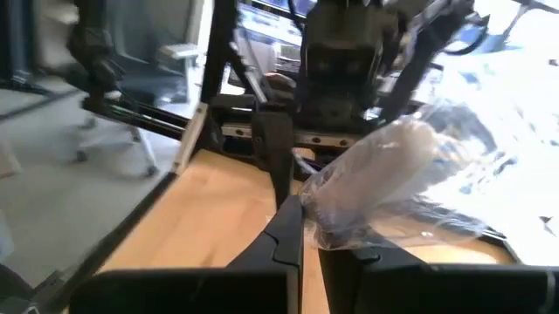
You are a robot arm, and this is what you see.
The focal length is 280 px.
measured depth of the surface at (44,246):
115 cm
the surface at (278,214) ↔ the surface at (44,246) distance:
150 cm
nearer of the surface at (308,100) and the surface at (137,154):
the surface at (308,100)
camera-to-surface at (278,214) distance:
9 cm
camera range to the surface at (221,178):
56 cm
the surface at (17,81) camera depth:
202 cm
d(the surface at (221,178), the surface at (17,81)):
239 cm
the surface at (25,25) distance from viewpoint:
195 cm
